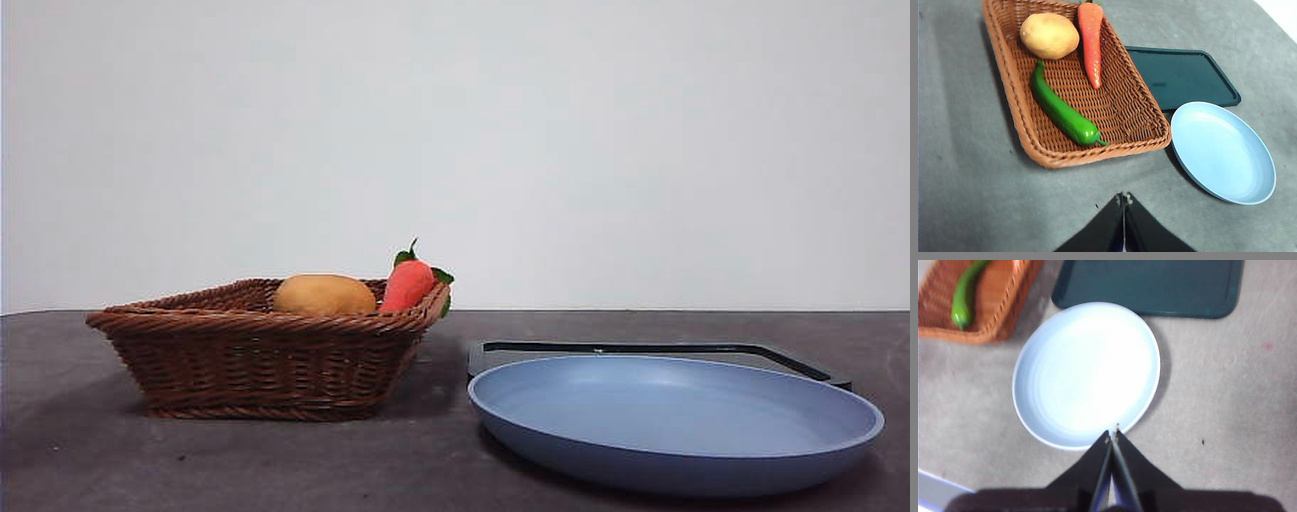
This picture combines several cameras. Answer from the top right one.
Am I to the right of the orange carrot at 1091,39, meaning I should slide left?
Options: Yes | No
Yes

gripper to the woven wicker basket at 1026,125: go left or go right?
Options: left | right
left

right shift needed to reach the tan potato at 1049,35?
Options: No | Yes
No

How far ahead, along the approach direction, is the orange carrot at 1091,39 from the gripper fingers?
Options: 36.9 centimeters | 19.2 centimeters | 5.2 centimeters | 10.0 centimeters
36.9 centimeters

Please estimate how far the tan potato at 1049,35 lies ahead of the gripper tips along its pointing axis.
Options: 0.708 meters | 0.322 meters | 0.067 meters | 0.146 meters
0.322 meters

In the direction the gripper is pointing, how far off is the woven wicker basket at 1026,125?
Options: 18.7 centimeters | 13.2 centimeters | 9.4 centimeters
18.7 centimeters

